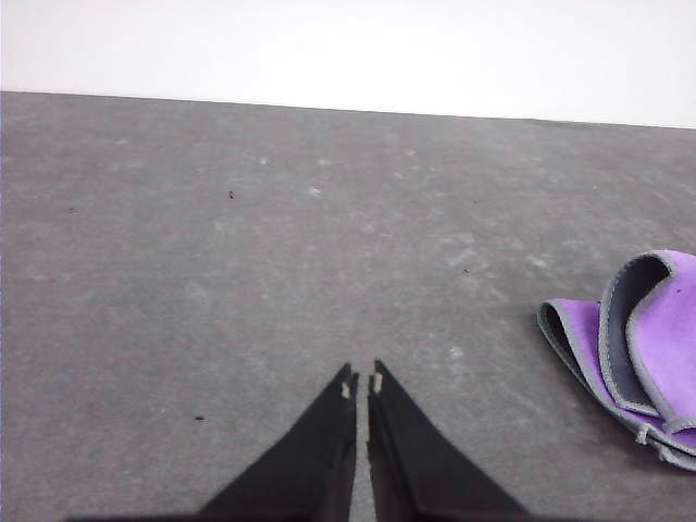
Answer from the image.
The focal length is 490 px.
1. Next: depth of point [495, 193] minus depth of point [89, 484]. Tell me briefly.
Point [495, 193] sits 0.312 m further back.
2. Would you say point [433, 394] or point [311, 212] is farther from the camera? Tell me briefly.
point [311, 212]
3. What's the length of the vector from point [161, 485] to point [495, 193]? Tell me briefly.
About 0.419 m apart.
